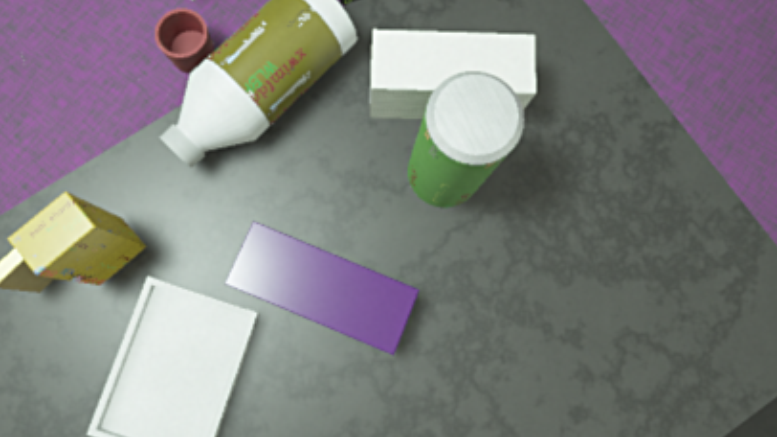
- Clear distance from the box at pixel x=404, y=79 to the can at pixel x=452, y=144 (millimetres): 15
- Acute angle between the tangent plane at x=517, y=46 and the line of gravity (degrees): 90
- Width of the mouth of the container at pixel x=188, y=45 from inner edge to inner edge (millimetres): 33
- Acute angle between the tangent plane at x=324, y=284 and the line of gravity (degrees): 90
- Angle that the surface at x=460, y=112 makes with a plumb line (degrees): 90
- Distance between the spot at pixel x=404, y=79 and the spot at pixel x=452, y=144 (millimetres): 100
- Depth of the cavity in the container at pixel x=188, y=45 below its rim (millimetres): 28
